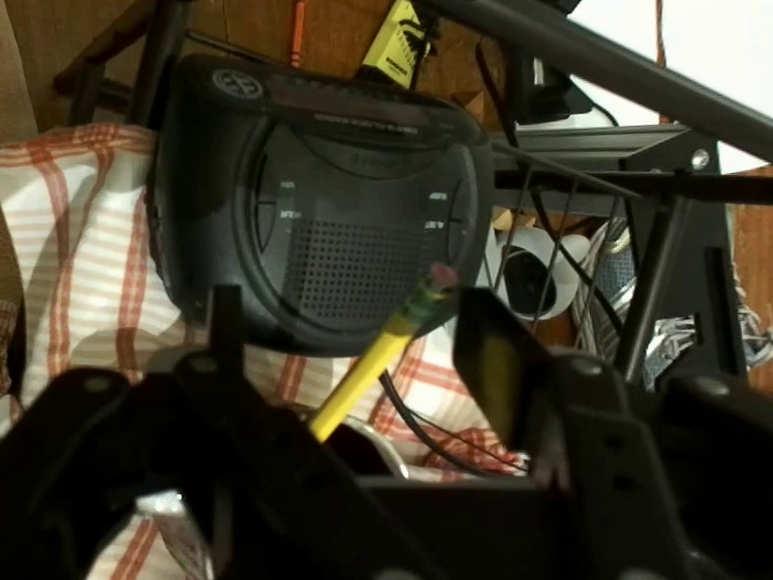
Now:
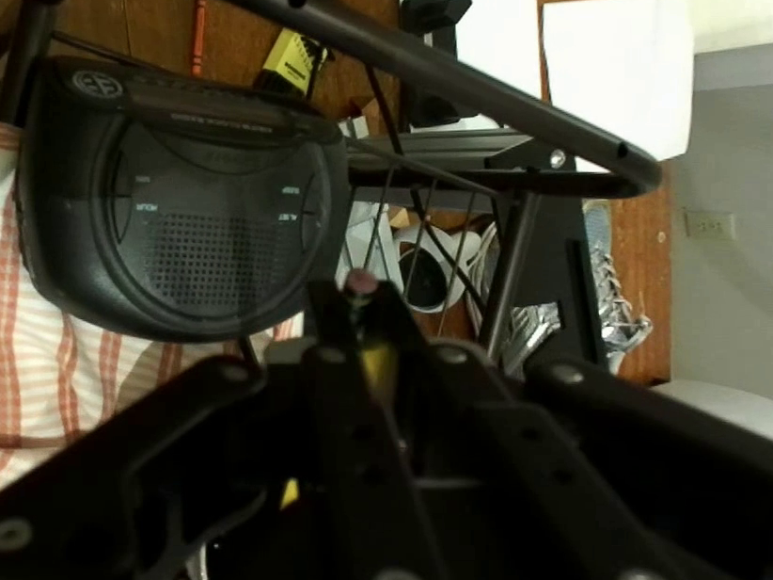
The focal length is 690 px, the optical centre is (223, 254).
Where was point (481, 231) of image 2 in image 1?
[590, 234]
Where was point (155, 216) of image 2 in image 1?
[299, 223]
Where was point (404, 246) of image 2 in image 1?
[507, 249]
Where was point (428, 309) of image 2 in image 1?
[532, 316]
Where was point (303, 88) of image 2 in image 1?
[404, 83]
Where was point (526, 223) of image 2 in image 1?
[674, 230]
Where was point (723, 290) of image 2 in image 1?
out of view
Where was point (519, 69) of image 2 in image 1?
hidden
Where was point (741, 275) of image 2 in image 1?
out of view
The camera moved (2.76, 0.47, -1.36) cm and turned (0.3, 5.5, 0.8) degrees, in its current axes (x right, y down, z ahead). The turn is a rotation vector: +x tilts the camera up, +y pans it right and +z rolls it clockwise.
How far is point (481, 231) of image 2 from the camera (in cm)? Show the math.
Match in image 1: (590, 234)
Lens distortion: small
Without the rotation = (590, 234) rotated by (-0.3, -5.5, -0.8) degrees = (509, 234)
Disparity in x = 509 − 481 = 28 px
Pixels from centre = 509 − 223 = 286 px
Depth = (focal length × move right − pixels from centre × move ahead) / disparity = (690 × 2.76 − 286 × (-1.36)) / 28 = (1904.4 − (-388.96)) / 28 = 2293.36 / 28 = 81.9 cm
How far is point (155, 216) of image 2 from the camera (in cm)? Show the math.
Match in image 1: (299, 223)
Lens distortion: small
Without the rotation = (299, 223) rotated by (-0.3, -5.5, -0.8) degrees = (232, 226)
Disparity in x = 232 − 155 = 77 px
Pixels from centre = 232 − 223 = 9 px
Depth = (focal length × move right − pixels from centre × move ahead) / disparity = (690 × 2.76 − 9 × (-1.36)) / 77 = (1904.4 − (-12.24)) / 77 = 1916.64 / 77 = 24.9 cm
